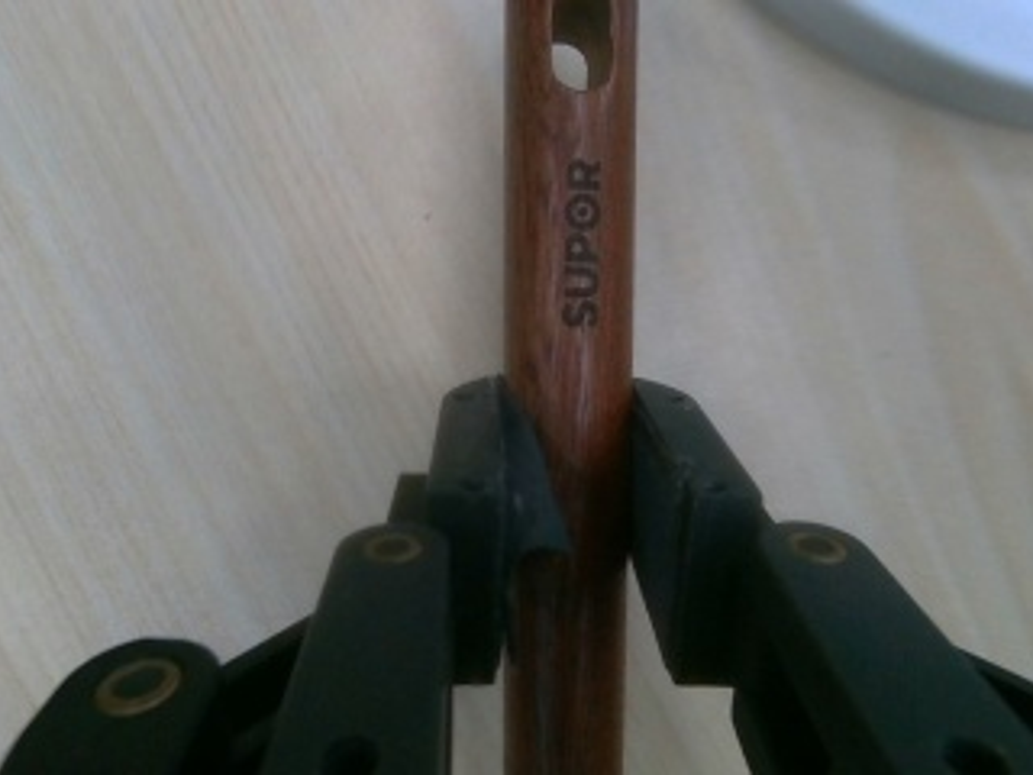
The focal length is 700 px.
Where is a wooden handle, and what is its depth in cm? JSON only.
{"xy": [569, 124], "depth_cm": 8.1}
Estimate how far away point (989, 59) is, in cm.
11.1
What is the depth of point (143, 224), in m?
0.12
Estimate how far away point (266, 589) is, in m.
0.12
